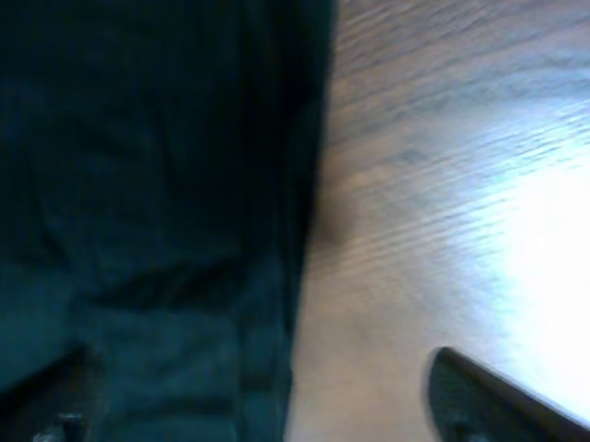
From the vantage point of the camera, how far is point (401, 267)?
121 millimetres

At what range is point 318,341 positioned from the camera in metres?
0.137

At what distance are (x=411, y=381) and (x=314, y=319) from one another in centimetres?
4.2

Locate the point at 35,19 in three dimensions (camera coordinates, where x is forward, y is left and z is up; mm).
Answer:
(96, 66, 51)

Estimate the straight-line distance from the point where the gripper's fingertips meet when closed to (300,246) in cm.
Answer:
3.9

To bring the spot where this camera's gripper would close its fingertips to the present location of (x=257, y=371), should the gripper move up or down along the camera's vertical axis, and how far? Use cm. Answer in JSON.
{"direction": "down", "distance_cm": 1.9}

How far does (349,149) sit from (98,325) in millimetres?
107

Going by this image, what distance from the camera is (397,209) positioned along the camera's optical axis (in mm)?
113

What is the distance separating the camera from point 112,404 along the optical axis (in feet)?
0.510

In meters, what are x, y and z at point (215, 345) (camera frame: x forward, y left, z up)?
(0.137, 0.028, -0.044)

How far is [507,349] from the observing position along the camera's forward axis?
13.1 cm

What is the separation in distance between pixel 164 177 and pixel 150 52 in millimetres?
33

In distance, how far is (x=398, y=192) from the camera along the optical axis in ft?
0.364

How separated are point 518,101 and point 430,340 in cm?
7.6

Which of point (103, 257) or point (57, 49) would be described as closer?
point (57, 49)

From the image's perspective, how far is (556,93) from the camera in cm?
9.7

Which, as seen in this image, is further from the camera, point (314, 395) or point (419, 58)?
point (314, 395)

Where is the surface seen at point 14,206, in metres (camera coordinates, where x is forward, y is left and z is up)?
(0.121, 0.090, 0.005)

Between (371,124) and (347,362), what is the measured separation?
0.271 ft

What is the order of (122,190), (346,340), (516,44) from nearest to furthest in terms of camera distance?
1. (516,44)
2. (122,190)
3. (346,340)

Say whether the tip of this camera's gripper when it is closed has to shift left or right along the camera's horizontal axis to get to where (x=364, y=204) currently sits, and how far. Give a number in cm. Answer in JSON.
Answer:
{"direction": "right", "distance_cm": 2.6}

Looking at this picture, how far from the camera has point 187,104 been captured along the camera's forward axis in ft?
0.338

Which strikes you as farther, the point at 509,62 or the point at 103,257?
the point at 103,257

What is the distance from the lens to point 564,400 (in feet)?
0.456

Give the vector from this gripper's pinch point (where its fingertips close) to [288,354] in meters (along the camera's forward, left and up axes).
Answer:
(0.044, -0.005, -0.012)

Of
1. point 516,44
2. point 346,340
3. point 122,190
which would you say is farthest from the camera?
point 346,340

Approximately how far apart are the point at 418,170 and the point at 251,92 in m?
0.048
